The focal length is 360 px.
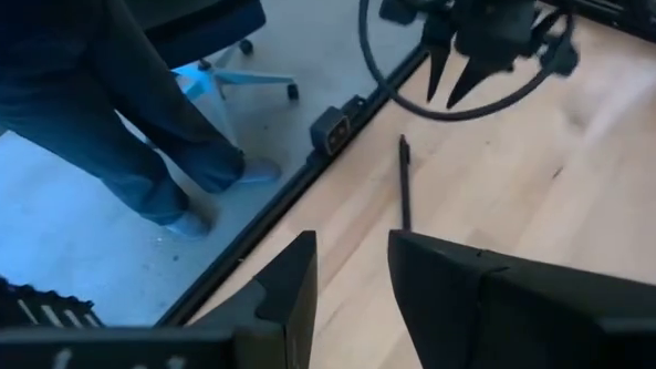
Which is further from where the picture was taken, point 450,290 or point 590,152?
point 590,152

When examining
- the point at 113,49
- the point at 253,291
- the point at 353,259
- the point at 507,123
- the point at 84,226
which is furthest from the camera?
the point at 84,226

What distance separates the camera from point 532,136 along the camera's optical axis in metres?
0.473

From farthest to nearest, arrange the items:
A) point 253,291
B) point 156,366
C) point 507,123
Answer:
point 507,123, point 253,291, point 156,366

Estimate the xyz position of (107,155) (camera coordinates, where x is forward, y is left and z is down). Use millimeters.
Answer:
(856, 534, -70)

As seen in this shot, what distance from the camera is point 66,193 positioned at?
146.4cm

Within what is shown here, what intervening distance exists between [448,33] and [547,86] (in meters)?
0.268

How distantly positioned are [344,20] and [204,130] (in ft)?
3.590

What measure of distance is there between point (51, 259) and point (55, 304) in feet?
3.499

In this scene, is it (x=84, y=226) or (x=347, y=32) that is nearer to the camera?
(x=84, y=226)

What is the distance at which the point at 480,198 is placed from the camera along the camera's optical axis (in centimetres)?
44.1

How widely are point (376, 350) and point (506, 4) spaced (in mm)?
339

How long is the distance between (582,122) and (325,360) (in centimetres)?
44.6

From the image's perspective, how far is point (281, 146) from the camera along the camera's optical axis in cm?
148.5

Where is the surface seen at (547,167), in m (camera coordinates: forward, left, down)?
(0.452, -0.276, -0.021)

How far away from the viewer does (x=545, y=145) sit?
0.467m

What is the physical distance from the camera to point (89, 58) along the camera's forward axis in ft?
2.359

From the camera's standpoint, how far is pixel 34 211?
1436 millimetres

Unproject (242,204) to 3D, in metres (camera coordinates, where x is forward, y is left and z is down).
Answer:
(1.380, 0.329, 0.077)

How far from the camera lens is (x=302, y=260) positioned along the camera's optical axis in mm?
82

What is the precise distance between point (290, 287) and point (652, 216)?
51.5cm

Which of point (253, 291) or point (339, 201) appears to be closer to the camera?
point (253, 291)

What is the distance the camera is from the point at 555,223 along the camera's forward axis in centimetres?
41.9
